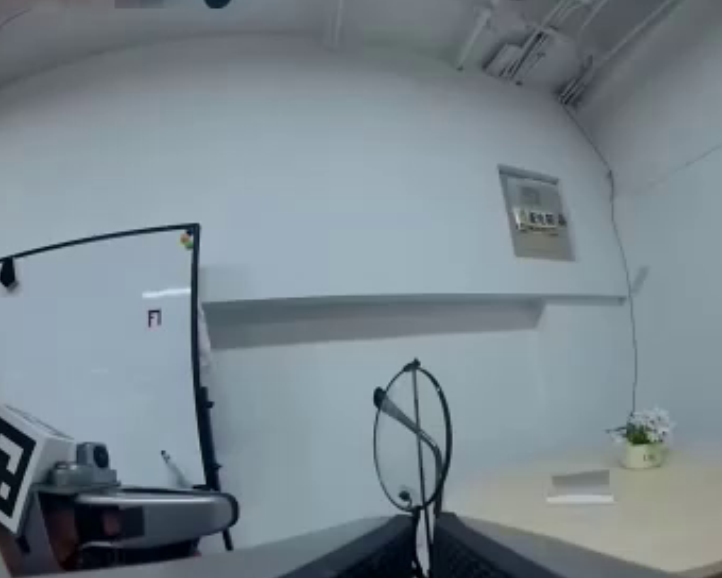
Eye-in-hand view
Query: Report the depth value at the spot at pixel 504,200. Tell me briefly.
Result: It's 1.65 m away.
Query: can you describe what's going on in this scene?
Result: it's a room with pale walls, seen through a wide-angle camera. there's a whiteboard and a grey device on the left, and a light wooden table with white flowers on the right. dark parts stick up from the bottom edge near the middle, with a thin rounded loop above them.
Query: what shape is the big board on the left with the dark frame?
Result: rectangular
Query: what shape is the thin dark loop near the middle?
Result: oval
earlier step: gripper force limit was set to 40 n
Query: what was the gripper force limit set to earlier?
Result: it was set to 40 n.
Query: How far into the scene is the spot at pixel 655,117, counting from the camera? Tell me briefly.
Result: About 1.47 m from the camera.
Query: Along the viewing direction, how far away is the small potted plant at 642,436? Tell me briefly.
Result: Roughly 0.65 m from the viewpoint.
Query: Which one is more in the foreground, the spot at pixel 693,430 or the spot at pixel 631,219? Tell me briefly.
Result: The spot at pixel 693,430 is nearer the lens.
